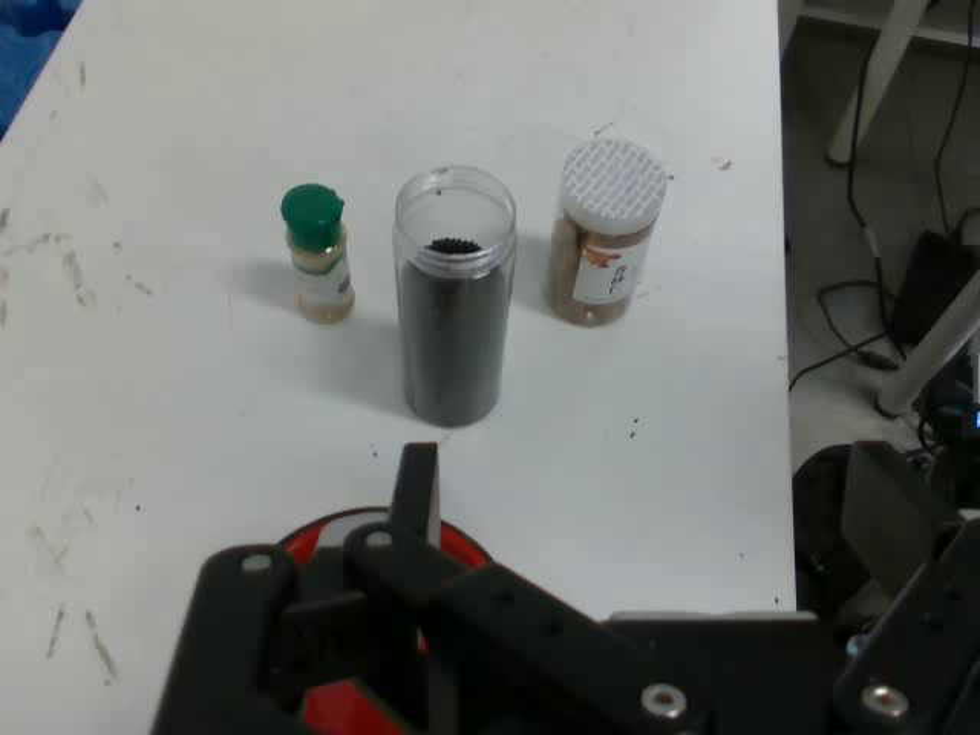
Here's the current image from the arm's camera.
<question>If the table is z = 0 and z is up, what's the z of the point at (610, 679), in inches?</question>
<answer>About 17.0 inches.</answer>
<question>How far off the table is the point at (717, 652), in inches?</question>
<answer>About 16.5 inches.</answer>
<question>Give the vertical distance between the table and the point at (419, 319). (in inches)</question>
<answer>About 4.6 inches.</answer>
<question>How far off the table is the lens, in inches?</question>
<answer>About 21.0 inches.</answer>
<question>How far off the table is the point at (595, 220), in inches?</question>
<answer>About 4.3 inches.</answer>
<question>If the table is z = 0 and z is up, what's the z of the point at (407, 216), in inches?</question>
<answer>About 6.6 inches.</answer>
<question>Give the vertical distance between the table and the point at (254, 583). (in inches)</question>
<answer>About 16.1 inches.</answer>
